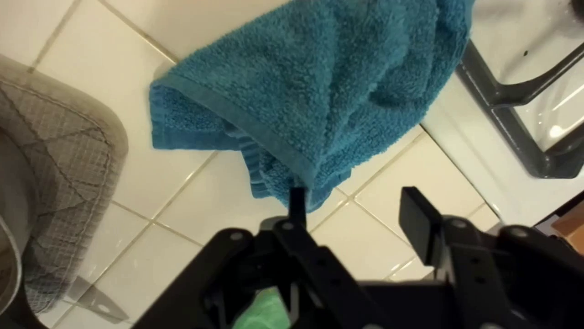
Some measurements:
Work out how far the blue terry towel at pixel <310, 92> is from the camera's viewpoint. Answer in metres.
0.159
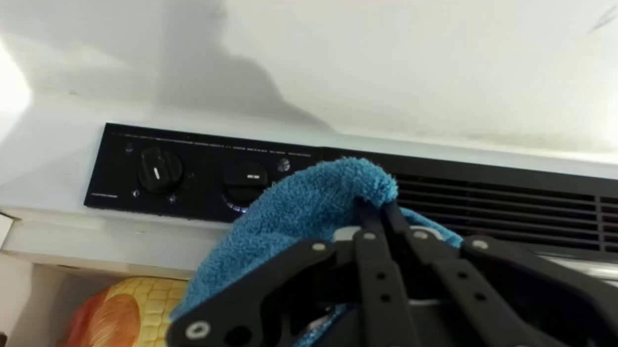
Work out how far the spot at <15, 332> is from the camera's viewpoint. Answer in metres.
0.250
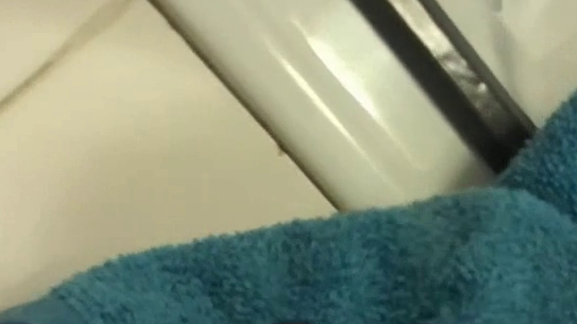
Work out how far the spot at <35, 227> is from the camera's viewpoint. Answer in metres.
0.205
